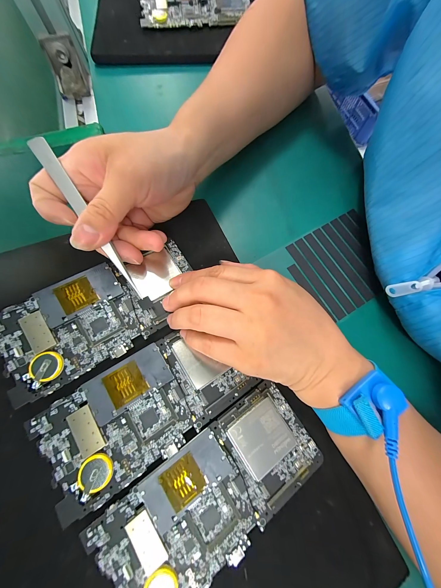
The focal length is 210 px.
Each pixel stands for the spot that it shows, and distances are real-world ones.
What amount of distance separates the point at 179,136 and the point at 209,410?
21.0 centimetres

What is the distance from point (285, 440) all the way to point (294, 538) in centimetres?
6.2

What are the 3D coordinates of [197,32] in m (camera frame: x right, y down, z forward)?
(-0.032, -0.356, 0.291)

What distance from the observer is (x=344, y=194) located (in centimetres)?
24.4

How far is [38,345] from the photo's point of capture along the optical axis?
15.4cm

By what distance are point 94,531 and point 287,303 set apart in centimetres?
18.6

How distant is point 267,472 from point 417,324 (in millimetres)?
168

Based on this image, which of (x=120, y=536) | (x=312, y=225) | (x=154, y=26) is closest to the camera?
(x=120, y=536)

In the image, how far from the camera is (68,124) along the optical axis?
0.281 metres

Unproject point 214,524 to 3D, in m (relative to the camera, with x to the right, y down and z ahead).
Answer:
(-0.004, 0.154, 0.143)

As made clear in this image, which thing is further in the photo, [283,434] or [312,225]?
[312,225]

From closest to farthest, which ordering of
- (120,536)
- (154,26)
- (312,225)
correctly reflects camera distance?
(120,536)
(312,225)
(154,26)

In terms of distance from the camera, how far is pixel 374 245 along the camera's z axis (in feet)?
0.660

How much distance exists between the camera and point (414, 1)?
0.149 m

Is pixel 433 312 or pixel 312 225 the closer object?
pixel 433 312

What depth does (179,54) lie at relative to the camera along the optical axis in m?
0.282

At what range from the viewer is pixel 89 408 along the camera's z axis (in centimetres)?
14.9

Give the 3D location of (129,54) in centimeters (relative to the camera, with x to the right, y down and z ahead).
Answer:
(-11.8, -31.1, 27.8)

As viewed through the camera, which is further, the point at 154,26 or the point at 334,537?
the point at 154,26

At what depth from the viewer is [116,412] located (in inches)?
5.91

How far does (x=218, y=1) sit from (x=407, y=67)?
0.313 m

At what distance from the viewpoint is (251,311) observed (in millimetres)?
138

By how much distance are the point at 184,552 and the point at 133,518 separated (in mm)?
39
